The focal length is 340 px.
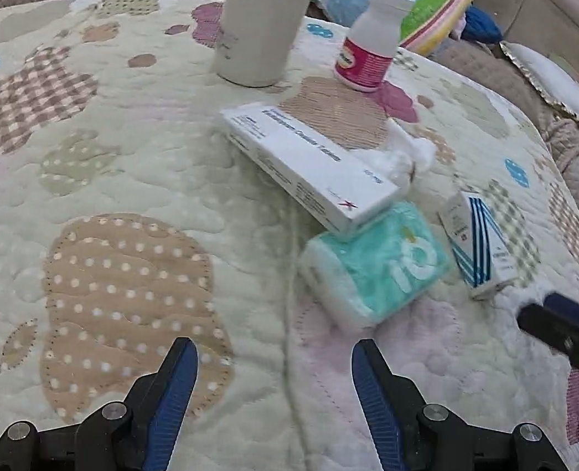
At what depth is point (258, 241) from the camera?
191mm

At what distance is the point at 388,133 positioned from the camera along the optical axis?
230 mm

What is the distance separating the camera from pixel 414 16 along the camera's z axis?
2.482ft

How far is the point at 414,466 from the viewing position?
0.059 metres

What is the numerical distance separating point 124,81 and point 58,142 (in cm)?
8.1

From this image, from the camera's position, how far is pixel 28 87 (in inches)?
8.28

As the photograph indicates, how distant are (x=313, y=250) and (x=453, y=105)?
320 mm

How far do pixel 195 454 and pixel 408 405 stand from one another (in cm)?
10.1

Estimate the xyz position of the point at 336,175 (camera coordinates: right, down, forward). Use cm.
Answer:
(2.5, -3.1, 17.4)

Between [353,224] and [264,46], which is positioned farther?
[264,46]

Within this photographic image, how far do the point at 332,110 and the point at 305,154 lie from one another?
117mm

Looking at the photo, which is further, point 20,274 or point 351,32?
point 351,32

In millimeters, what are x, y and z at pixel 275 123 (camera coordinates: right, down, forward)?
(-8, -69, 205)

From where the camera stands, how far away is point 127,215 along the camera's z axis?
0.580ft

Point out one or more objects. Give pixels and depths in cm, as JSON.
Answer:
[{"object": "teal pack", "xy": [376, 266], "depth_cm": 16.8}]

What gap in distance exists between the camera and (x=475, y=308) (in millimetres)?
210

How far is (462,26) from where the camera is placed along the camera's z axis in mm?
880

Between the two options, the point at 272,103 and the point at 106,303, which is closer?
the point at 106,303
